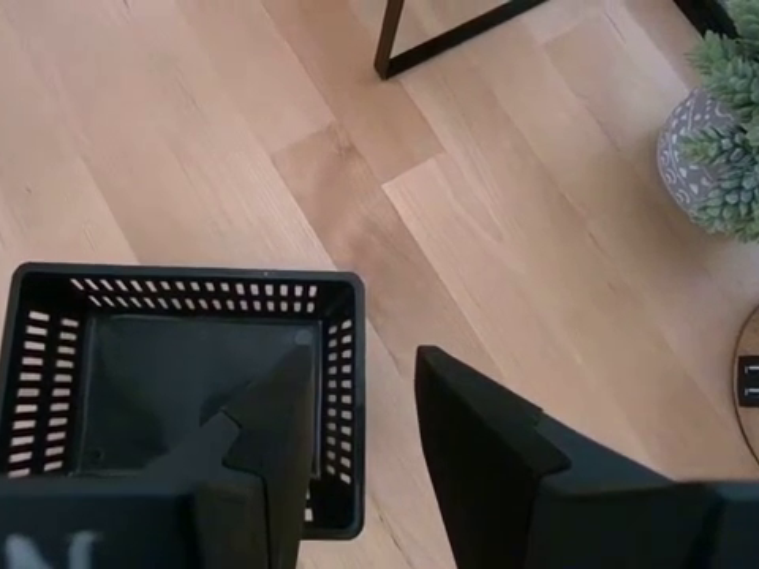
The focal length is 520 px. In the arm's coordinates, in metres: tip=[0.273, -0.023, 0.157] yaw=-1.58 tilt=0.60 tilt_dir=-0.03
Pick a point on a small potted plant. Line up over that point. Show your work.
Small potted plant: pixel (742, 150)
Where the gripper would land: (340, 394)
Error right in the picture ≈ 0.184 m
Error up in the picture ≈ 0.108 m
Picture right, in the arm's axes = (cos(yaw), sin(yaw)) = (cos(-1.58), sin(-1.58)) = (-0.009, -1.000)
Picture up, in the arm's axes = (-sin(yaw), cos(yaw)) = (1.000, -0.009)
Move = error right * picture right + error up * picture up = 0.184 * (-0.009, -1.000) + 0.108 * (1.000, -0.009) = (0.106, -0.185) m
Goal = tip + move = (0.273, -0.023) + (0.106, -0.185) = (0.379, -0.208) m
Distance to move = sqrt(0.106^2 + (-0.185)^2) = 0.213 m
Lined up to begin with (within 0.02 m)? 0.213 >= 0.02, so no
